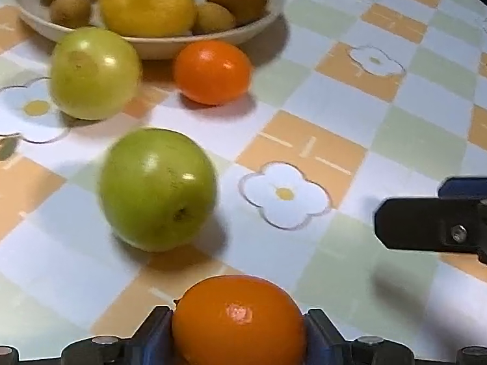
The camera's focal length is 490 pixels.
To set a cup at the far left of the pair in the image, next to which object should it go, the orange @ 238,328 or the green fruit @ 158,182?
The green fruit.
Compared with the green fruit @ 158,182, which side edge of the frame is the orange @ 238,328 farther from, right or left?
Left.
